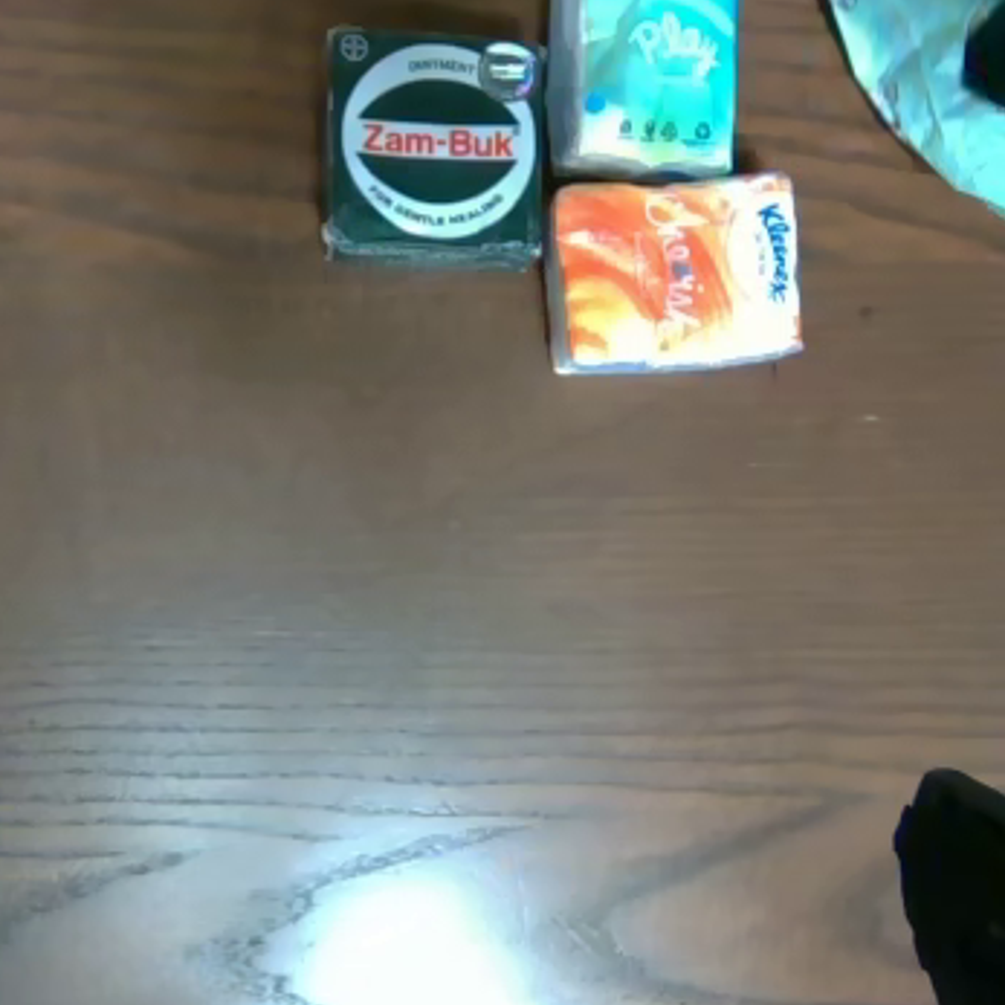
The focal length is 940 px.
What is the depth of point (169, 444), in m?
0.286
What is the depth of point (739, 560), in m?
0.310
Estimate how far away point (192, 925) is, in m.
0.291
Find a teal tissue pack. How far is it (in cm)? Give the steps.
Pixel: (647, 24)
Opposite edges: (551, 75), (734, 75)
Span in the image = 734 - 551 = 183 px
True span: about 5.3 cm
Depth = focal length * true span / span in the image = 940 * 5.3 / 183 = 27.2 cm
